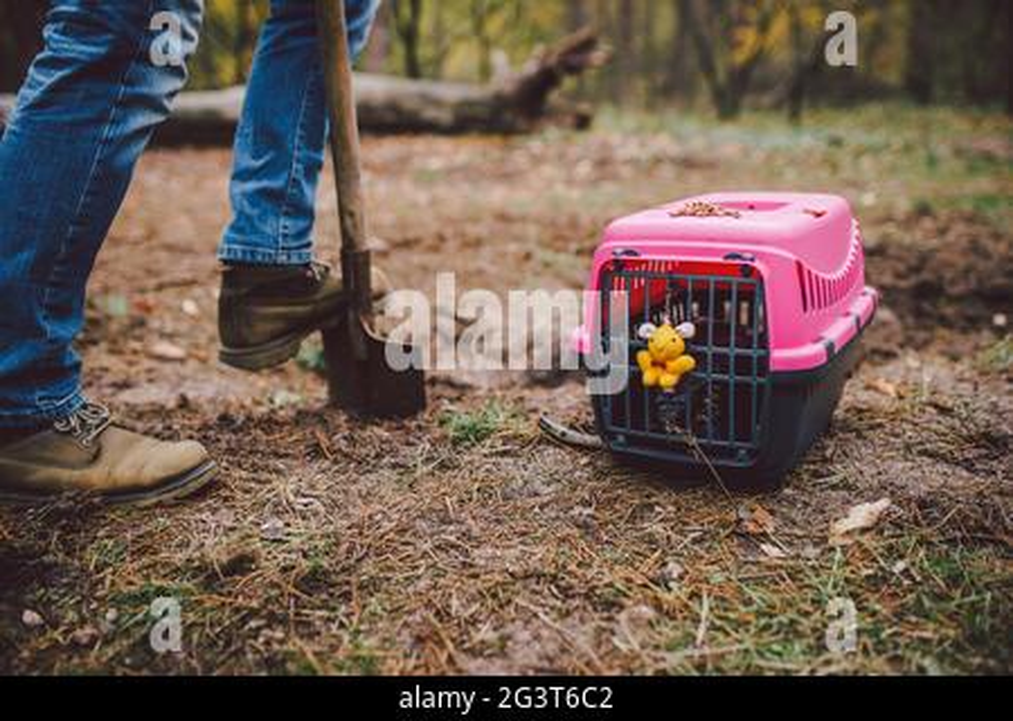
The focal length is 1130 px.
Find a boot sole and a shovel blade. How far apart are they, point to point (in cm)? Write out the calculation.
Boot sole: at (264, 352), depth ≈ 173.0 cm
Shovel blade: at (372, 377), depth ≈ 181.0 cm
Offset across the image ≈ 16.1 cm
Depth offset = 181.0 - 173.0 = 8.0 cm
Total distance = √(offset across the image² + depth offset²) = √(16.1² + 8.0²) = 18.0 cm
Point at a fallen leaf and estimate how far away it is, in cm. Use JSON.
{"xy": [858, 521], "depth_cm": 146.3}
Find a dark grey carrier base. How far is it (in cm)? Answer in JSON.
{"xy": [775, 435], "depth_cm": 146.2}
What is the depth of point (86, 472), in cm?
150.8
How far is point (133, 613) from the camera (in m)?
1.341
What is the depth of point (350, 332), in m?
1.796
